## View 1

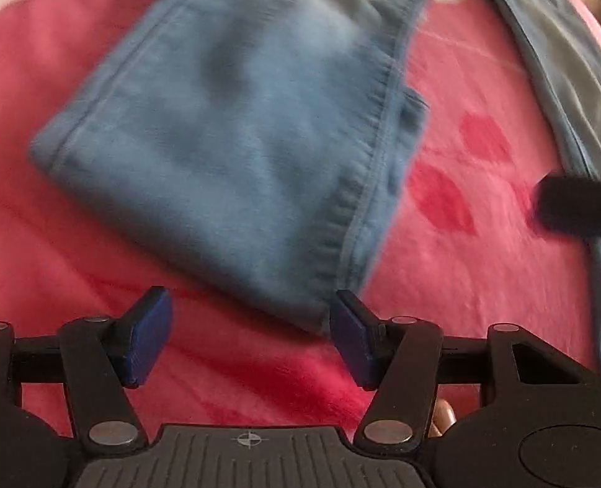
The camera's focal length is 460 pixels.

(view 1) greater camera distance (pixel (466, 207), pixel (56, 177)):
pixel (466, 207)
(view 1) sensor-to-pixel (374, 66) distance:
246 mm
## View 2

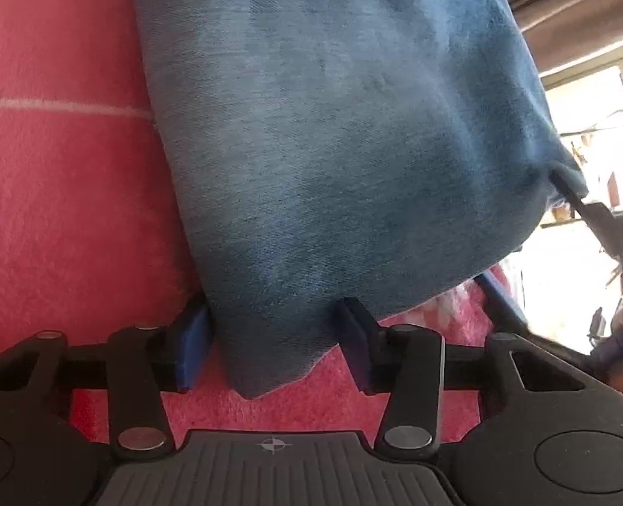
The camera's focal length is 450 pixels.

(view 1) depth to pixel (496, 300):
213 mm
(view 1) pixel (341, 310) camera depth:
127 mm
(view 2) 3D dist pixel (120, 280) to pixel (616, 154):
1690 mm
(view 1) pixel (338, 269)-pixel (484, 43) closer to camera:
pixel (338, 269)
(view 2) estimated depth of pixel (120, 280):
144 mm
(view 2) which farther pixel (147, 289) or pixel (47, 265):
pixel (147, 289)
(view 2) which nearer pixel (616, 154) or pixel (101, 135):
pixel (101, 135)
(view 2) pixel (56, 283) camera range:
130 mm
